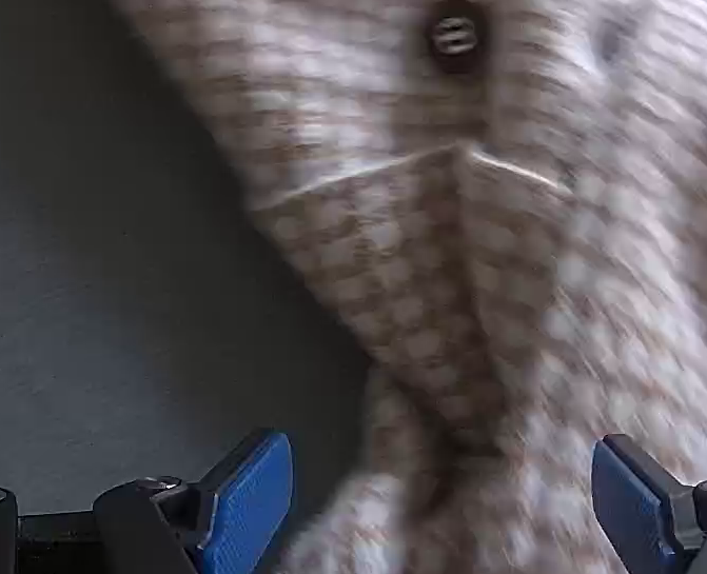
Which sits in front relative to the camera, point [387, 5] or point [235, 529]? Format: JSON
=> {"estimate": "point [235, 529]"}
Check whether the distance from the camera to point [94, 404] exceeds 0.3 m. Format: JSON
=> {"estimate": false}
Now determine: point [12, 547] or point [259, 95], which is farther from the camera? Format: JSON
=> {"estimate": "point [259, 95]"}
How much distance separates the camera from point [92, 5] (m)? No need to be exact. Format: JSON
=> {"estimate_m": 0.27}
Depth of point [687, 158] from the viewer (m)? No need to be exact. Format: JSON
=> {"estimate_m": 0.21}
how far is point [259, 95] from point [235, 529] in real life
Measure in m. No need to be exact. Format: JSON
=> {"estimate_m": 0.16}
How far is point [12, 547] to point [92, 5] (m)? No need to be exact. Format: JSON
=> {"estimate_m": 0.23}
